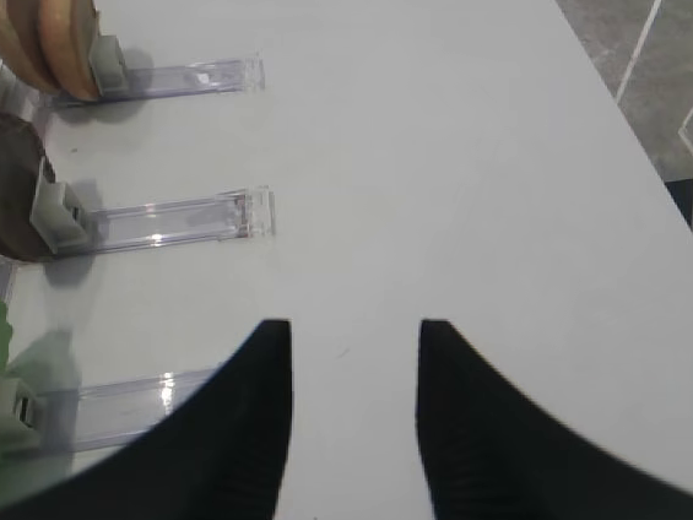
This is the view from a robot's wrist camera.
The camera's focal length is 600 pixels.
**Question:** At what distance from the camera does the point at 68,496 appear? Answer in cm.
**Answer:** ~6.1 centimeters

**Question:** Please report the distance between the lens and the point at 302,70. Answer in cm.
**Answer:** ~46.6 centimeters

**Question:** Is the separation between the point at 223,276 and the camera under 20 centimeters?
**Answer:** no

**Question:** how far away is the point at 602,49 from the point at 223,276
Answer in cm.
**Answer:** ~170.9 centimeters

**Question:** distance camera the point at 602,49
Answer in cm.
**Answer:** ~171.9 centimeters

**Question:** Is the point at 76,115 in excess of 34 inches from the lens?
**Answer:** no

